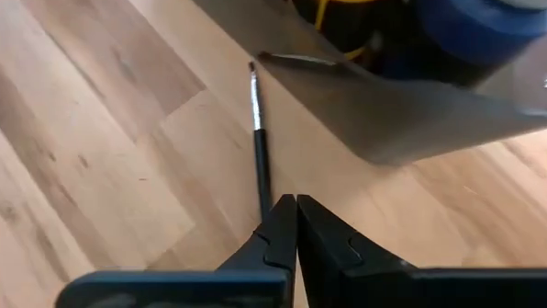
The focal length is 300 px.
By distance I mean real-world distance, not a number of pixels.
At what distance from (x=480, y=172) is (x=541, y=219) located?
0.104 feet

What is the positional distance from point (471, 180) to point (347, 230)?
0.096 metres

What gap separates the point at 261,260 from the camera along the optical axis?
0.060m

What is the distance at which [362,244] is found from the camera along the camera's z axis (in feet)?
0.221

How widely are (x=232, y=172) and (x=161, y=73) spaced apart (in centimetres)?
6.3

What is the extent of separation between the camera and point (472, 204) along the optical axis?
13.4 centimetres

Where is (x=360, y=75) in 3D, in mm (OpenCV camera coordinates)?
(25, -23, 87)

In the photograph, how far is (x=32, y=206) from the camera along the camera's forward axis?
13.0 cm

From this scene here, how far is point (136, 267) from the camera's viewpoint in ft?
0.408

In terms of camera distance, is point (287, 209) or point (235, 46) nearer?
point (287, 209)

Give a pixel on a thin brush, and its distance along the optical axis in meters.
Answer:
[258,145], 0.138 meters

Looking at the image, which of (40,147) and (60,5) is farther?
(60,5)

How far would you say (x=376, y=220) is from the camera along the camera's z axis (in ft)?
0.431

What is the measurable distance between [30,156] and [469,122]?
173 millimetres

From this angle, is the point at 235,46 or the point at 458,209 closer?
the point at 458,209

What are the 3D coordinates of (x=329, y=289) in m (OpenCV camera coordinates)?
(0.012, 0.030, 0.066)

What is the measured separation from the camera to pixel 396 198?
0.134 meters

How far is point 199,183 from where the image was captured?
0.441 feet
